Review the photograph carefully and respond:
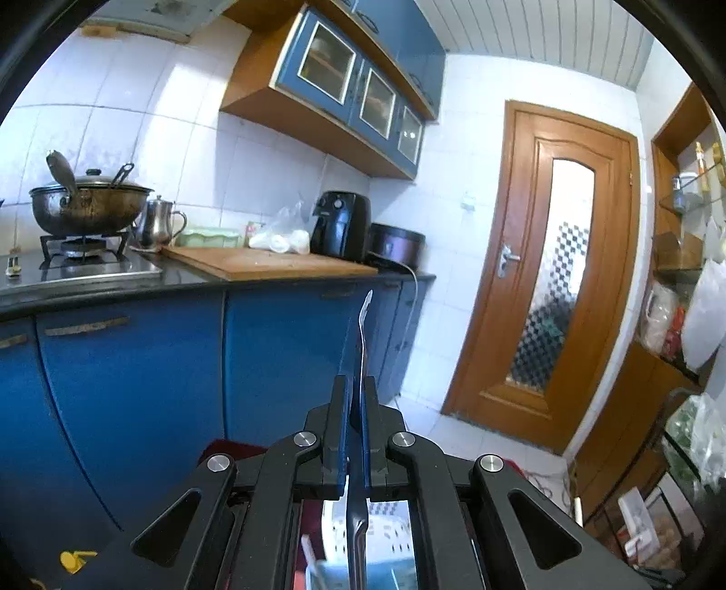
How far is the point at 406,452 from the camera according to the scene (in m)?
0.072

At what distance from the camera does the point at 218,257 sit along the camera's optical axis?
613 mm

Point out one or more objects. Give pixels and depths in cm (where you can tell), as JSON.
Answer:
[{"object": "pot", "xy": [89, 207]}, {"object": "metal spoon", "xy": [363, 327]}, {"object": "door", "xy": [549, 277], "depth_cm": 120.8}, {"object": "holder", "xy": [386, 536], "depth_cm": 26.3}]

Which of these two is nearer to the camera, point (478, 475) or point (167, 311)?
point (478, 475)

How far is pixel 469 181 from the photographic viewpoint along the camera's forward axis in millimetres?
1358

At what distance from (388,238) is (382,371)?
654 mm

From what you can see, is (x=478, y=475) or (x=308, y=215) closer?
(x=478, y=475)

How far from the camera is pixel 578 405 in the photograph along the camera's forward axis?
114.2cm

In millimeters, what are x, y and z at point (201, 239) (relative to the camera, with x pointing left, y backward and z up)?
(513, -799, 233)

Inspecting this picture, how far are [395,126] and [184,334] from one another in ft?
4.195

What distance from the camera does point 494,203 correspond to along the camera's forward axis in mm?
1310

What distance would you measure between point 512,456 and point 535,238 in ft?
3.875

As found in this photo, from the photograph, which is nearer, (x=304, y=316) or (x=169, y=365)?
(x=169, y=365)

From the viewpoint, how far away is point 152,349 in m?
0.388

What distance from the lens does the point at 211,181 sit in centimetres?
84.0

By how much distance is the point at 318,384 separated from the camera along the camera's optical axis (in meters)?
0.886

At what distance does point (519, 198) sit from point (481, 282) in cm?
51.9

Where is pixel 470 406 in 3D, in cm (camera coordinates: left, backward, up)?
(-67.4, -150.3, -57.1)
